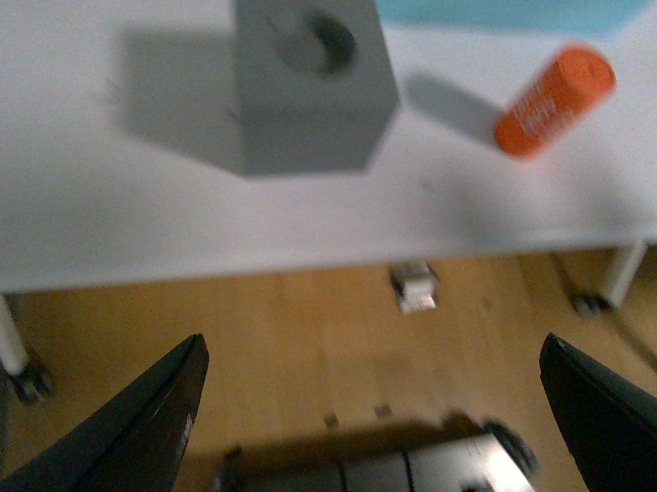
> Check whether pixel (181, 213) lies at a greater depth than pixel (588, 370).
Yes
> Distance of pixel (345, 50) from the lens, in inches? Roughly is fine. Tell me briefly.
Its depth is about 10 in.
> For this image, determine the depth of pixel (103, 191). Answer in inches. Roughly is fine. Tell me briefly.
11 in.
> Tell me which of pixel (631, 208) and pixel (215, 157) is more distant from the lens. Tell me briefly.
pixel (631, 208)
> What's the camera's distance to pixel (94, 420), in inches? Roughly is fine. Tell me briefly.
Looks like 3 in.
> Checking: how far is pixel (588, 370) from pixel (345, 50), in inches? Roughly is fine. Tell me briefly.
Best guess: 9 in.
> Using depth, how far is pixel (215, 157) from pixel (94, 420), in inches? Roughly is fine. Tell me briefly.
I'd say 10 in.
